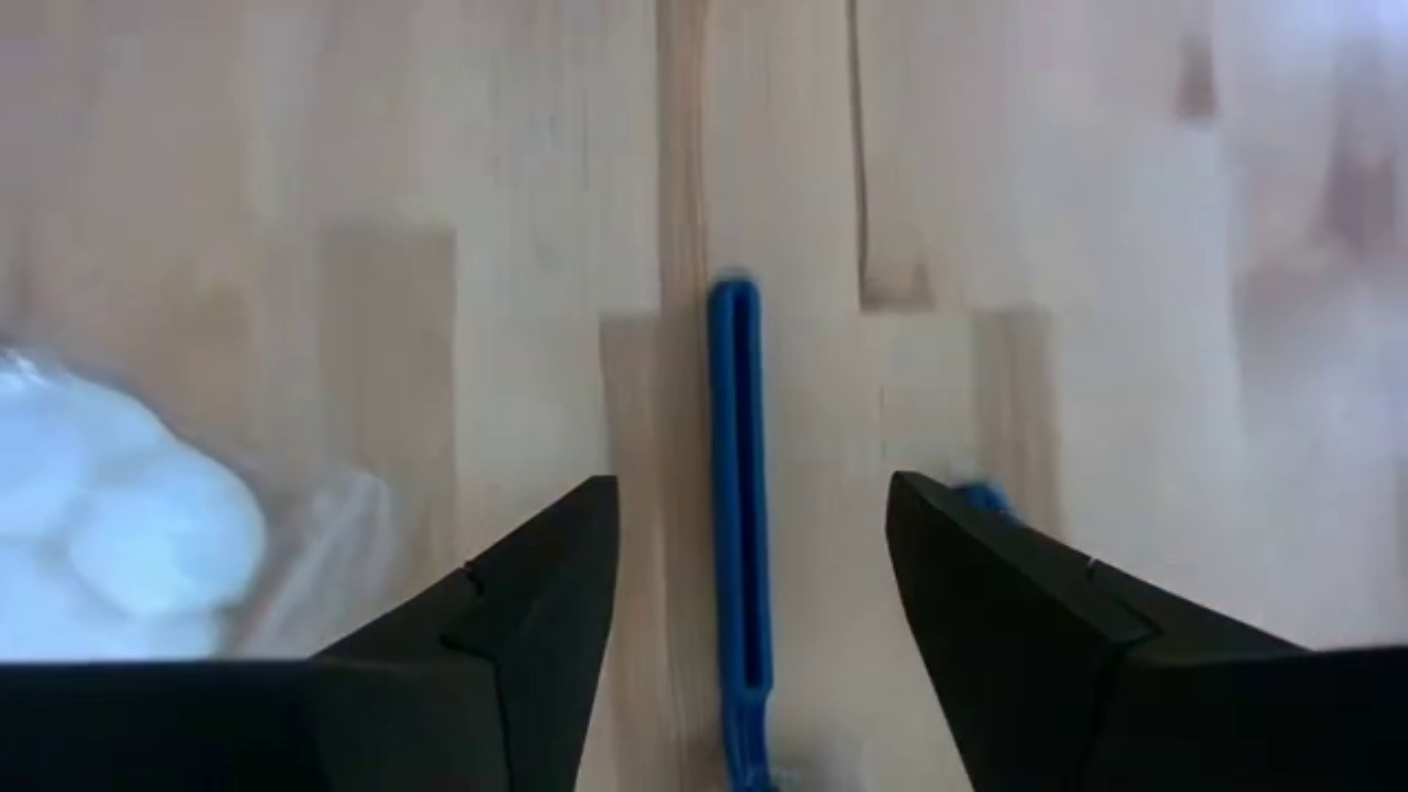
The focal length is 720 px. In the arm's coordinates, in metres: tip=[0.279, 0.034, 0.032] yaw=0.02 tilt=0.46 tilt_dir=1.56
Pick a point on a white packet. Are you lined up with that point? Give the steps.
White packet: at (111, 529)
Where the gripper would land: (748, 497)
Offset right in the image ≈ -0.113 m
Offset up in the image ≈ -0.005 m
Image right, in the arm's axes = (cos(yaw), sin(yaw)) = (cos(0.02), sin(0.02)) = (1.000, 0.020)
Image up, in the arm's axes = (-sin(yaw), cos(yaw)) = (-0.020, 1.000)
Move = offset right × image right + offset up × image up = -0.113 × (1.000, 0.020) + (-0.005) × (-0.020, 1.000) = (-0.113, -0.007) m
Goal = tip + move = (0.279, 0.034) + (-0.113, -0.007) = (0.166, 0.027) m
Distance to move = √((-0.113)² + (-0.007)²) = 0.113 m
Lined up (within 0.02 m)? 0.113 ≥ 0.02, so no
